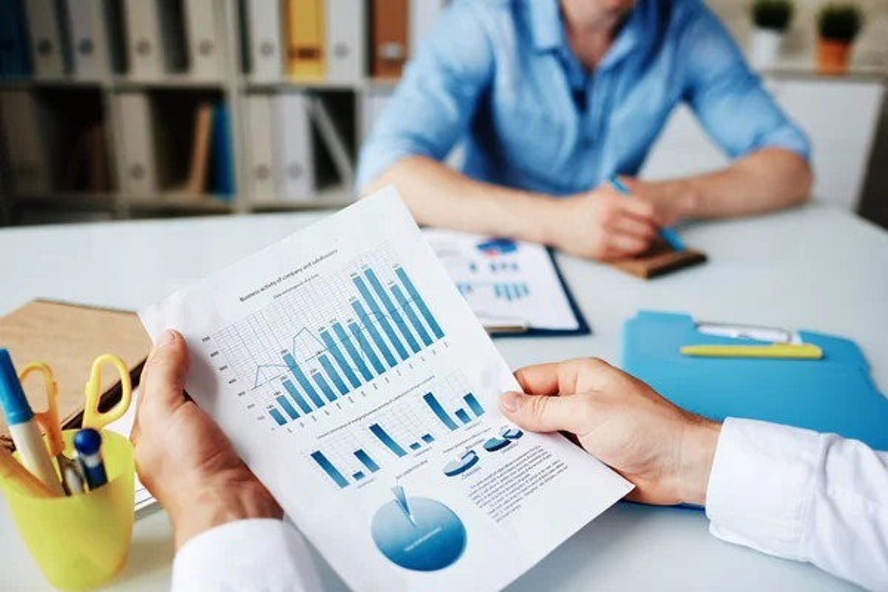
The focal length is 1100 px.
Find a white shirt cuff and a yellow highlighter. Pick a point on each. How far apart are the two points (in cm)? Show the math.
White shirt cuff: at (762, 486), depth ≈ 85.3 cm
Yellow highlighter: at (755, 351), depth ≈ 105.5 cm
Offset in the image plane ≈ 10.8 cm
Depth offset = 105.5 - 85.3 = 20.2 cm
Straight-line distance = √(offset in the image plane² + depth offset²) = √(10.8² + 20.2²) = 22.9 cm
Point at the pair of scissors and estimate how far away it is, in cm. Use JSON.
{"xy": [88, 410], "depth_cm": 84.2}
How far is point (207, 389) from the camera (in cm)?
83.4
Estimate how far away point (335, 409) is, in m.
0.864
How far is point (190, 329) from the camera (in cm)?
84.2
